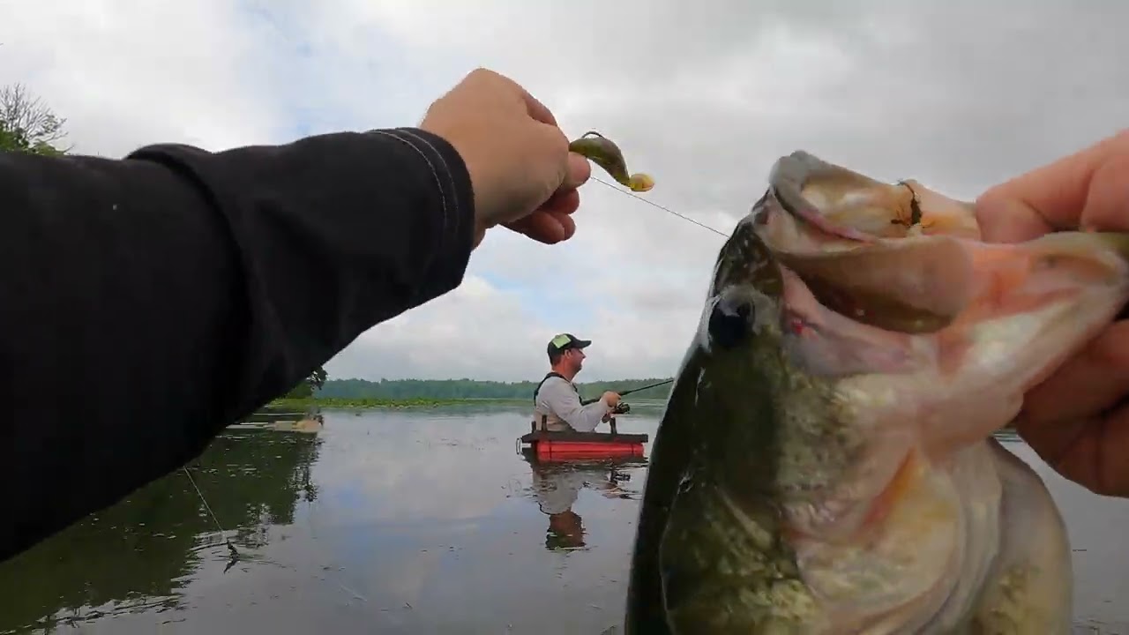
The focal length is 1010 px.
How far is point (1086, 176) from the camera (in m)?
0.532
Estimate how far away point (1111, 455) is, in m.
0.568
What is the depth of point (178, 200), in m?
0.434
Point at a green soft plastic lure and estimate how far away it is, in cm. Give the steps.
Location: (609, 160)
Edge pixels: (579, 138), (649, 189)
Size in pixels = sqrt((649 - 579)^2 + (189 - 138)^2) = 87 px
Actual size ≈ 6.5 cm
Distance = focal length * actual size / size in pixels = 1010 * 6.5 / 87 = 75.5 cm
